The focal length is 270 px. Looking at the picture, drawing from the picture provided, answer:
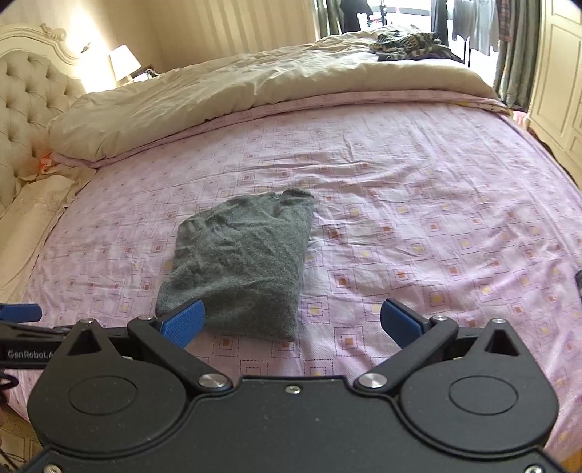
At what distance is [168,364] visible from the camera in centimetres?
6.1

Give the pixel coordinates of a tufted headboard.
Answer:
(26, 102)

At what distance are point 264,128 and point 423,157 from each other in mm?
431

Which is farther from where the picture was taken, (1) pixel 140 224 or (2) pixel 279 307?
(1) pixel 140 224

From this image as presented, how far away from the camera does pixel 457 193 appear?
431 mm

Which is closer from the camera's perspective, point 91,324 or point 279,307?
point 91,324

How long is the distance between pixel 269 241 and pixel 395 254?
181 millimetres

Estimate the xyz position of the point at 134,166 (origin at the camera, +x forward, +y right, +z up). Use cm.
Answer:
(74.1, -51.4, 22.9)

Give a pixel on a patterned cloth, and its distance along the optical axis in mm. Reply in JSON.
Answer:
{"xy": [407, 42], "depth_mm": 807}

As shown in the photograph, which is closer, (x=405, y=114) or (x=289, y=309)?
(x=289, y=309)

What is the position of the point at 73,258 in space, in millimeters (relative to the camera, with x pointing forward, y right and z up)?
(509, -551, -52)

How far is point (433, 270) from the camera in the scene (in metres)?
0.344

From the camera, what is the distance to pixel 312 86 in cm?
71.6

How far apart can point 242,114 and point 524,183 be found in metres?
0.789

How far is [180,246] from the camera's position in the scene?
1.342 ft

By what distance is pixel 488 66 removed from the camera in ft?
5.535

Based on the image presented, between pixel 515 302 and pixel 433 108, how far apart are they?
0.618 meters

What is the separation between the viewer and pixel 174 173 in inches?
25.42

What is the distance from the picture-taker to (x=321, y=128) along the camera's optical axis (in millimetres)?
650
